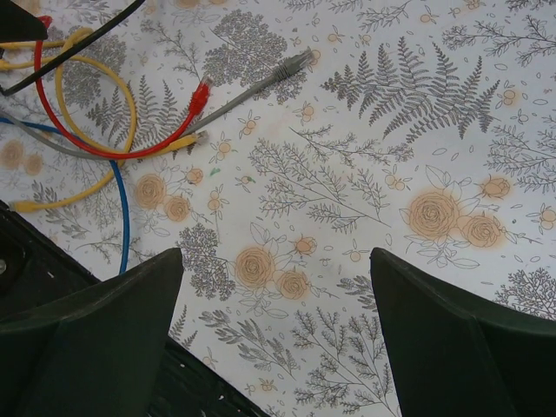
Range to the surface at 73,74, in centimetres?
I'd estimate 42.4 centimetres.
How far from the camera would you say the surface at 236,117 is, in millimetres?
358 millimetres or so.
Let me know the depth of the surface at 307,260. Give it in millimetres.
Roughly 322 millimetres from the viewpoint.
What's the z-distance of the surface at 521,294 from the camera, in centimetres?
The camera is 27.4 centimetres from the surface at 521,294.
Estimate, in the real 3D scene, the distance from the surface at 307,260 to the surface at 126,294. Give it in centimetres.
They're about 23.8 centimetres apart.
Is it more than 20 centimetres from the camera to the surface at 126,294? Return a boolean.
false
